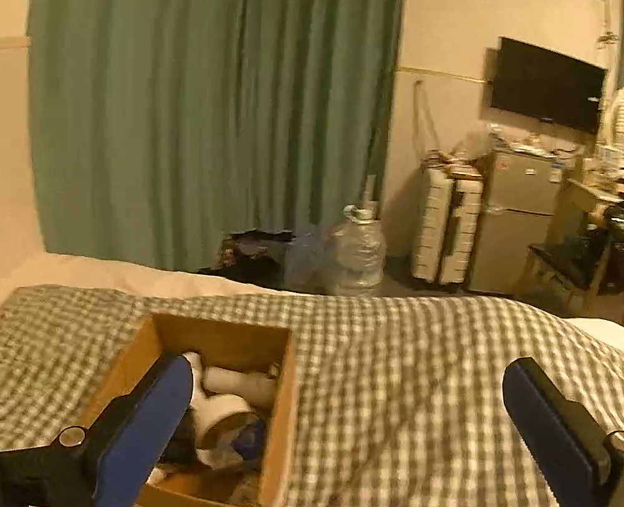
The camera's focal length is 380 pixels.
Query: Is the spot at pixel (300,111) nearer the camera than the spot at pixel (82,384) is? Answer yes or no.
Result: No.
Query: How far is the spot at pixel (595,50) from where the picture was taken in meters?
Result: 1.62
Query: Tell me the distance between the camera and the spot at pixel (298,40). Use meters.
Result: 2.05
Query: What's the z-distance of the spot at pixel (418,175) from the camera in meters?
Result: 2.17
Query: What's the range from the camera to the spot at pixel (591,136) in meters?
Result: 1.79
